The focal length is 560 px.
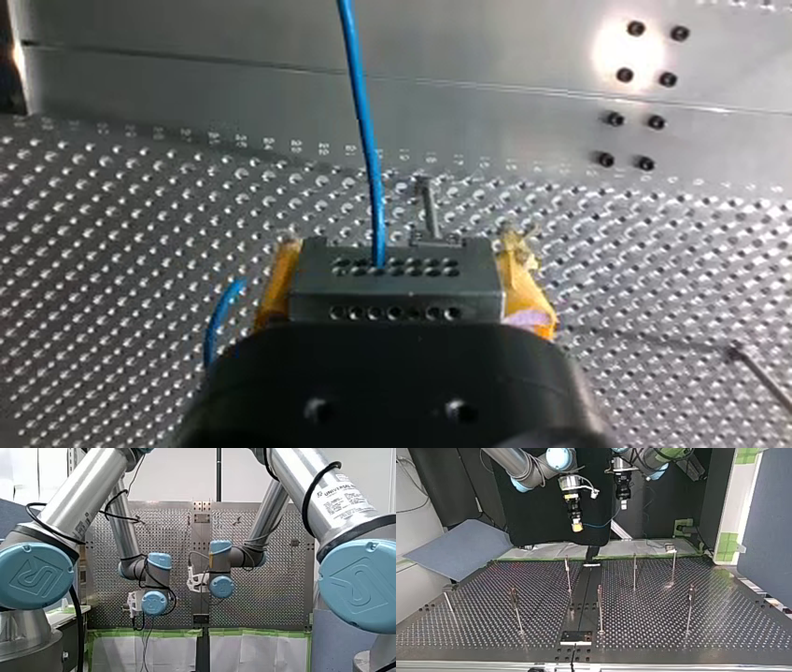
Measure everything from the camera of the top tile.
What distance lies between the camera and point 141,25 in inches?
15.97

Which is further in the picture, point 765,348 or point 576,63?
point 765,348

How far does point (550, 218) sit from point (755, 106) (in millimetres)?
167

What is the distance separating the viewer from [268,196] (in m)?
0.454

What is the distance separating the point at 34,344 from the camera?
0.518m

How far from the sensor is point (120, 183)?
45.3cm

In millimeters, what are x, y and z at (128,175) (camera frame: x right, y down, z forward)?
(-215, -52, 450)

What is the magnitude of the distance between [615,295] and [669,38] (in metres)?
0.219

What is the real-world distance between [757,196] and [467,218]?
0.771ft

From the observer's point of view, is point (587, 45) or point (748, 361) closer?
point (587, 45)

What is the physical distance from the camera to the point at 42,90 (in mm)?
426

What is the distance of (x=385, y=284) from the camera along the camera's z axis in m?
0.108

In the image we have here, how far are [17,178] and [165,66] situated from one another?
0.161 meters

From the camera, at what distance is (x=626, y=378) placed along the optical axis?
1.781ft

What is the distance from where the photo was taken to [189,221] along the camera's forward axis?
0.465 m

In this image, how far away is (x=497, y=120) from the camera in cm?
42.6

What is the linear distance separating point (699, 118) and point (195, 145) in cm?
38.7

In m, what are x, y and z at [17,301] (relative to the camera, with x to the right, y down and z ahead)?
(-0.339, 0.055, 0.502)

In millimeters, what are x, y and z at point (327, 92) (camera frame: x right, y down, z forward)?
(-53, -110, 421)

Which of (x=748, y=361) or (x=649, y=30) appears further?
(x=748, y=361)

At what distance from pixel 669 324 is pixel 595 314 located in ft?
0.227
